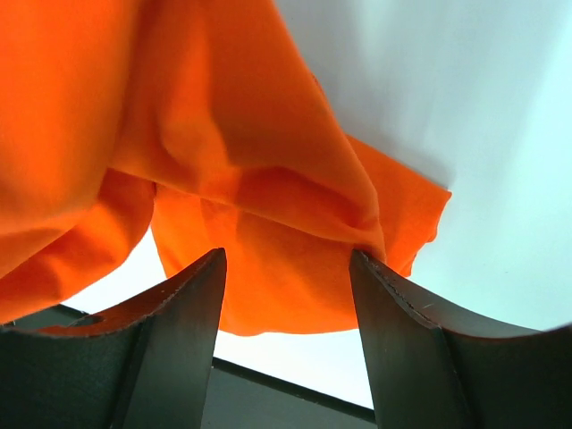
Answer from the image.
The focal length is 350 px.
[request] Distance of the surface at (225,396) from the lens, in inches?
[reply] Depth: 11.3 in.
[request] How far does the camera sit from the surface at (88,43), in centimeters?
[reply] Approximately 12.1 cm.
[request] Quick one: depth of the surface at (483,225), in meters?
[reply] 0.183 m from the camera.
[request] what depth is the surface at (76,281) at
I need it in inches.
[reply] The depth is 6.3 in.
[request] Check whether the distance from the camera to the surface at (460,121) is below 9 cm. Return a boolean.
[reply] False
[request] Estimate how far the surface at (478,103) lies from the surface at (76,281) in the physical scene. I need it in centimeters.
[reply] Straight line: 20.6 cm.
